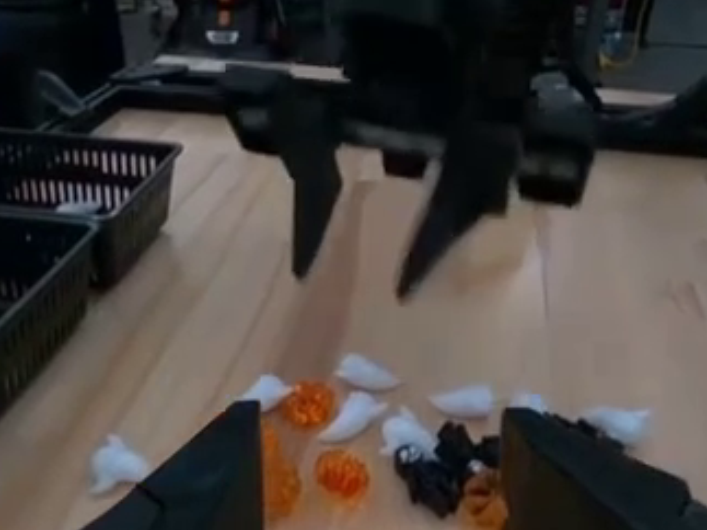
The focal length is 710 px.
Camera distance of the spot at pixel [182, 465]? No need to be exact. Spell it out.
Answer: eight centimetres
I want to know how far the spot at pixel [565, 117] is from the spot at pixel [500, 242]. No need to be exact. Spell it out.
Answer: seventeen centimetres
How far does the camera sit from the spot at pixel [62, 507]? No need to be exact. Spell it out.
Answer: twenty-seven centimetres
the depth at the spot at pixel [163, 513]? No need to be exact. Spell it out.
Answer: seven centimetres
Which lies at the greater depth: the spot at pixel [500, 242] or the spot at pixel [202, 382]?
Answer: the spot at pixel [500, 242]
